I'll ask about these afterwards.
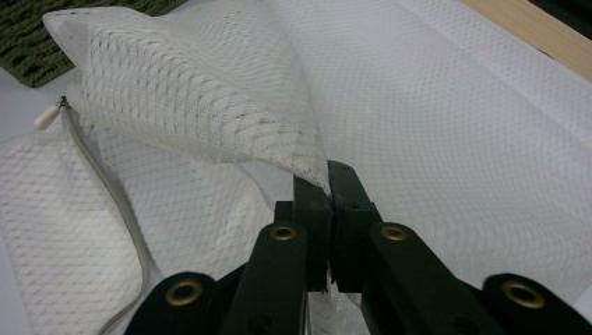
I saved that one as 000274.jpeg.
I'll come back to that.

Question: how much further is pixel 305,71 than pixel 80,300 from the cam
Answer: It's 3.0 inches deeper.

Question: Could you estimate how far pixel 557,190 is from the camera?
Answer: Somewhere near 9.3 inches.

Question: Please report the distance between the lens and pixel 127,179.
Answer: Roughly 8.7 inches.

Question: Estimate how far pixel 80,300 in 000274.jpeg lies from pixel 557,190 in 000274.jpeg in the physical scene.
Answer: They're about 13.9 inches apart.

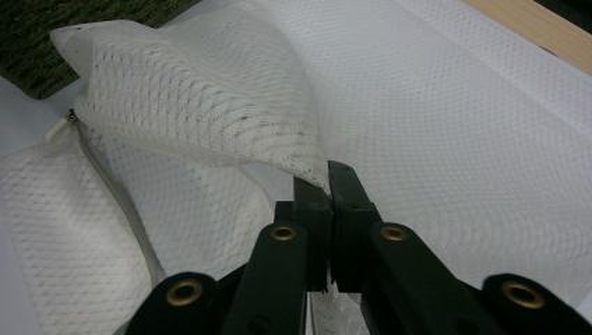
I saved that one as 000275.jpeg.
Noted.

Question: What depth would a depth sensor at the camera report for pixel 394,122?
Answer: 10.0 inches or so.

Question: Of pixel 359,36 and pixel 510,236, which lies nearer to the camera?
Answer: The nearer one is pixel 510,236.

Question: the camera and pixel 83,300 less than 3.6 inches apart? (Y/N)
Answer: N

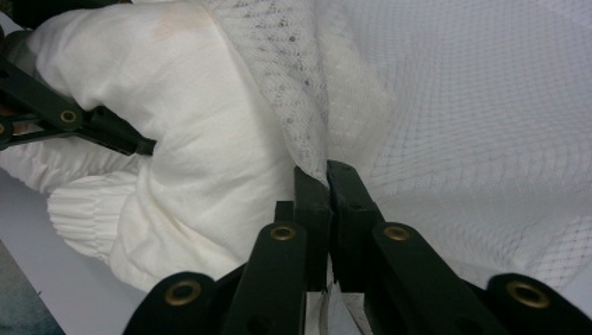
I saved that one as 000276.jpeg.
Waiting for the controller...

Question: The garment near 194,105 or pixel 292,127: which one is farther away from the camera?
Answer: the garment near 194,105

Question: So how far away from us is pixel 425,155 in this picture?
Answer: Maybe 9.1 inches.

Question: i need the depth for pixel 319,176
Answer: Around 3.8 inches.

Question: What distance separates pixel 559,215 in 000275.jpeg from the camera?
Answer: It's 8.6 inches away.

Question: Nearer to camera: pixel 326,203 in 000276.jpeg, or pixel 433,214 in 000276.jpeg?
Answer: Pixel 326,203 in 000276.jpeg is nearer.

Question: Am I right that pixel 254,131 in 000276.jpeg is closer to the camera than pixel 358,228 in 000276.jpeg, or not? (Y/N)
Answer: N

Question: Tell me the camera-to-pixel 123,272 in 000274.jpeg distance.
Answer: It's about 7.9 inches away.

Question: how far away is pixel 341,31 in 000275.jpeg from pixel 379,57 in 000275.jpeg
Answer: roughly 1.8 inches

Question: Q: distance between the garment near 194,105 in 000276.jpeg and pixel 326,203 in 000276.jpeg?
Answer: ~2.9 inches

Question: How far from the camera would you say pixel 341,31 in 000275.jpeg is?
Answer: The camera is 11.5 inches from pixel 341,31 in 000275.jpeg.

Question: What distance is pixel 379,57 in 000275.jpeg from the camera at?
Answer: I'd say 11.1 inches.

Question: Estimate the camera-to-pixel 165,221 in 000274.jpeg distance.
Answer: Roughly 8.3 inches from the viewpoint.

